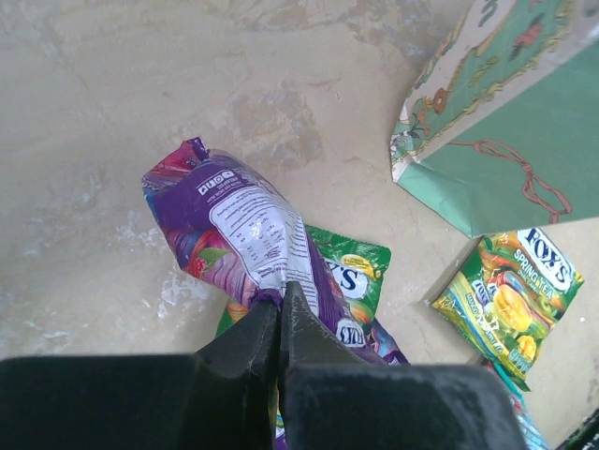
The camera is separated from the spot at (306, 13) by 35.6 cm.
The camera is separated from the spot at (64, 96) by 29.3 cm.
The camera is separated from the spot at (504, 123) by 22.4 cm.
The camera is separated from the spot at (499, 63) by 20.7 cm.
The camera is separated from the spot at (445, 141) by 28.0 cm.
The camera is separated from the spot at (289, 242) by 14.5 cm.
